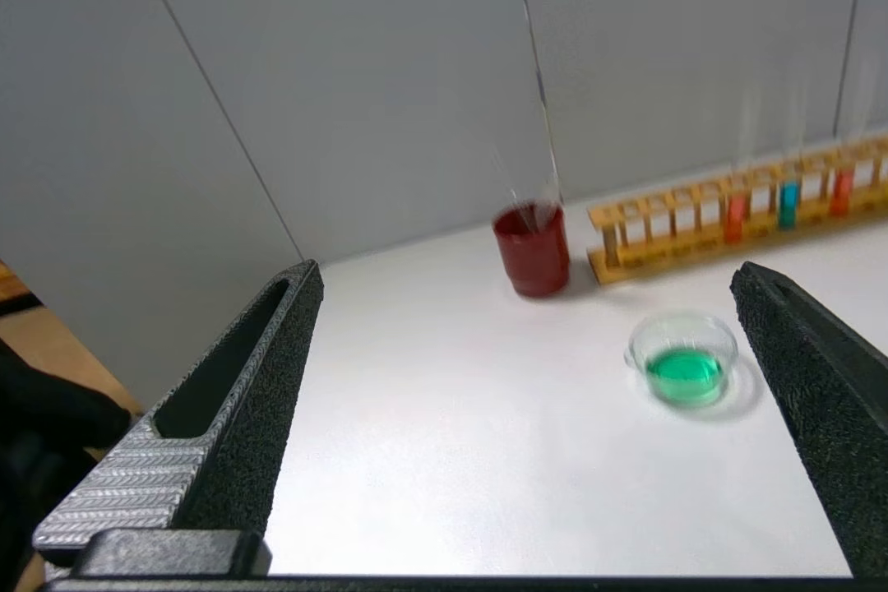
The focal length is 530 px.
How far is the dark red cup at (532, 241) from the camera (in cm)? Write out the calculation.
True span ~ 11.0 cm
Edges: (523, 204), (546, 295)
Apparent span = sqrt((546 - 523)**2 + (295 - 204)**2) = 94 px
Depth = focal length * true span / apparent span = 530 * 11.0 / 94 = 62.0 cm
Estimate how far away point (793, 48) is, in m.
0.67
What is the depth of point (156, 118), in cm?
68.4
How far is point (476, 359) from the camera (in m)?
0.56
